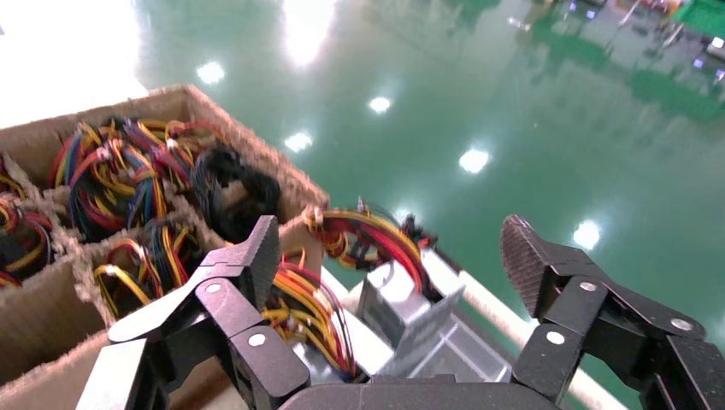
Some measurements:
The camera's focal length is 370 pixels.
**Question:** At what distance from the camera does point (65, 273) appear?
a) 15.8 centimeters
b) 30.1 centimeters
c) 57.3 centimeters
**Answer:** b) 30.1 centimeters

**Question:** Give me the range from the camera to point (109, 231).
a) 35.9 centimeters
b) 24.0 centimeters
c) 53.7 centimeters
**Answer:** a) 35.9 centimeters

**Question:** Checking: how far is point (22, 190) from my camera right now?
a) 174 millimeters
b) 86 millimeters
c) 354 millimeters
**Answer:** c) 354 millimeters

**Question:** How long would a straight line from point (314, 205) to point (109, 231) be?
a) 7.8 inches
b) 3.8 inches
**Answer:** a) 7.8 inches

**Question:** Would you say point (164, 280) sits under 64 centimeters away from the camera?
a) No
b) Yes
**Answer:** b) Yes

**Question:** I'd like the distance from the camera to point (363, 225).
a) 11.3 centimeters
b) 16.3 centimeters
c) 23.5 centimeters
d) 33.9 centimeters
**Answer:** d) 33.9 centimeters

